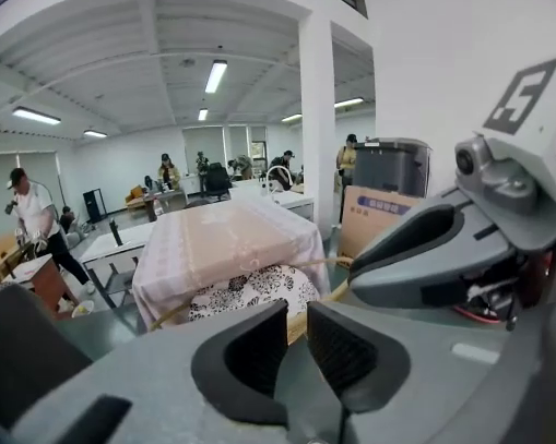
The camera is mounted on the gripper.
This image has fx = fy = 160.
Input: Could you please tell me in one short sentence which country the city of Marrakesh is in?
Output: Marrakesh is in Morocco.
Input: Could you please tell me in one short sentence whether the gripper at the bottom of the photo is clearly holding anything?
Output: The gripper doesn't clearly appear to be holding anything, though a tan, cord-like strip is visible just behind its jaws.
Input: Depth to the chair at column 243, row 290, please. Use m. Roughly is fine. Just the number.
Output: 0.57
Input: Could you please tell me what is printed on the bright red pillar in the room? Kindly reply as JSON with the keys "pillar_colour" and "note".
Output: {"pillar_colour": "white", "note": "The pillar is white rather than bright red, and no printing is visible on it."}
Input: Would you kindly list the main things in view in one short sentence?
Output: In view are gripper jaws, a cloth-covered table, a cardboard box, a dark lidded bin, a white pillar, ceiling lights, desks and several people.
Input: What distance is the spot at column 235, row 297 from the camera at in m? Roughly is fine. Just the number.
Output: 0.55
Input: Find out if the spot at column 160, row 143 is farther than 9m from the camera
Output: No.
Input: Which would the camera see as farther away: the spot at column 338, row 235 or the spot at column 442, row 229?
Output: spot at column 338, row 235
